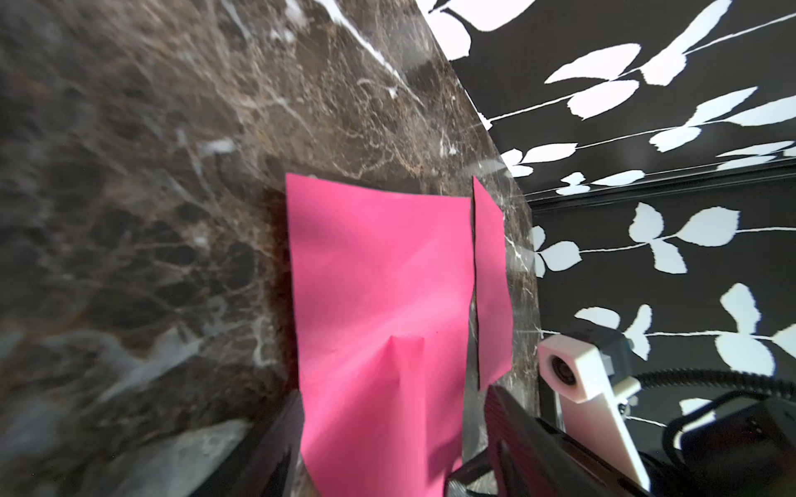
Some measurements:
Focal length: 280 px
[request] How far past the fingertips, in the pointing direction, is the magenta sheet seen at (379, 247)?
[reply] around 0.068 metres
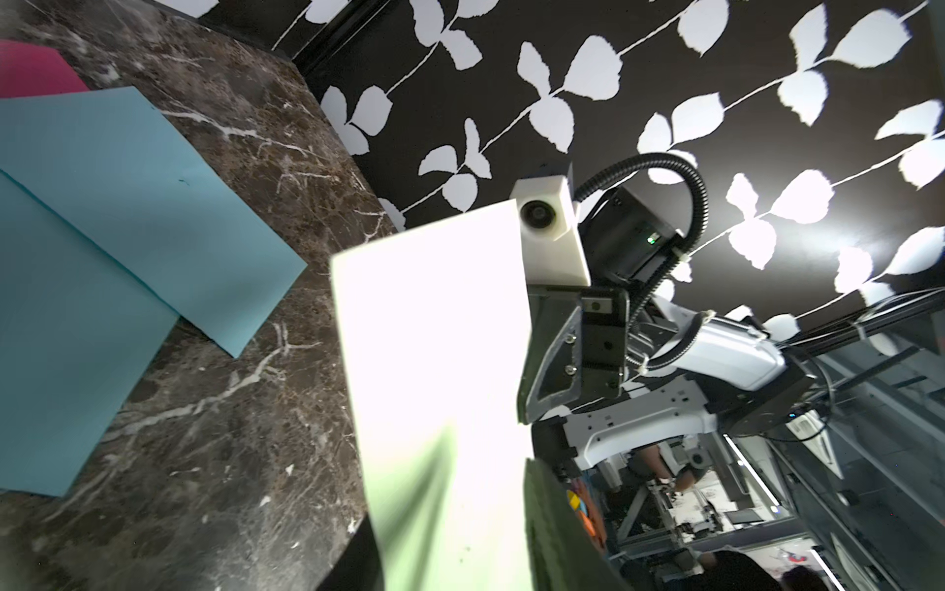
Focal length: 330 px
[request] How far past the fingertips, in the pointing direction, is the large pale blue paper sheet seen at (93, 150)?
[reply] around 0.209 metres
